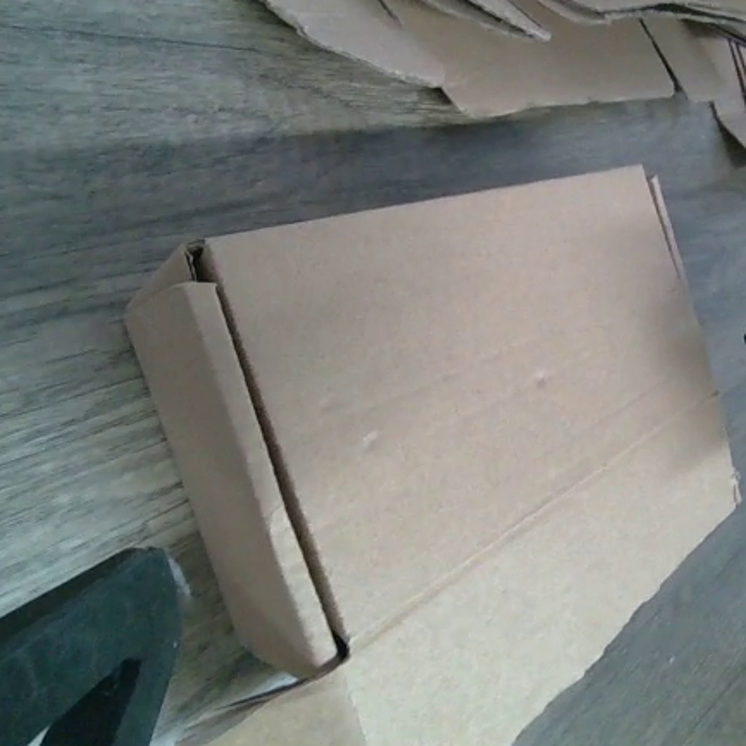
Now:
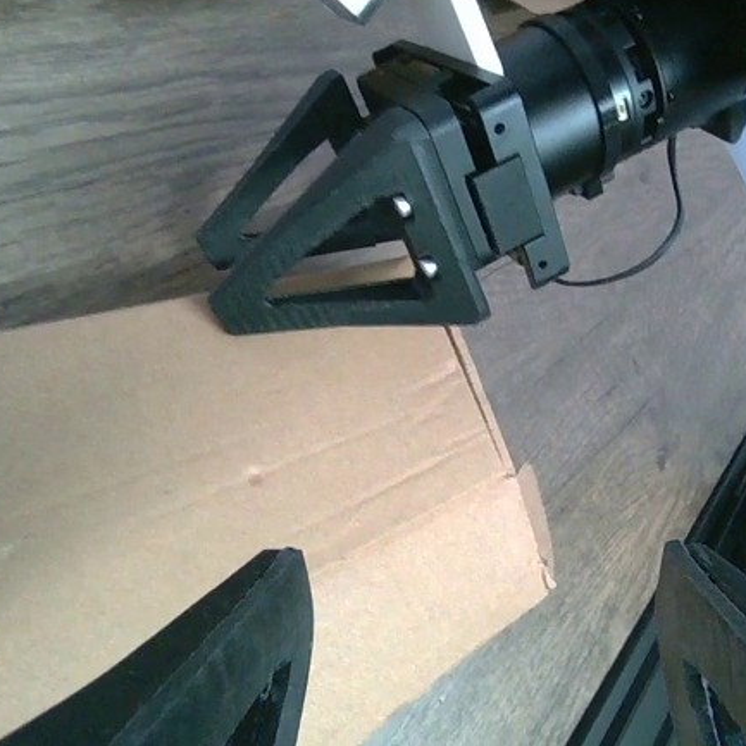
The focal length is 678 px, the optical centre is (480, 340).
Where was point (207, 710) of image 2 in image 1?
on the gripper
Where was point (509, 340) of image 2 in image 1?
hidden
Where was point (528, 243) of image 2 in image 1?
out of view
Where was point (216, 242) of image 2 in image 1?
moved
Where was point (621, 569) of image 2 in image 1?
out of view
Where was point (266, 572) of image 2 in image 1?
on the gripper
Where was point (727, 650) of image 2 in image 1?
on the gripper
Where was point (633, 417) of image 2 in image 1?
out of view
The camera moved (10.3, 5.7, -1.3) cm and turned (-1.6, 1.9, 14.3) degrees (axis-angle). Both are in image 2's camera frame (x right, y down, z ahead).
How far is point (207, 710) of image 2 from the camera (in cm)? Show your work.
Same point in image 1: it moves with the camera, so can't triangulate
Depth ≈ 6.3 cm
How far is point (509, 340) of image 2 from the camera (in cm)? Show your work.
Same point in image 1: hidden, so can't triangulate
Depth ≈ 35.4 cm
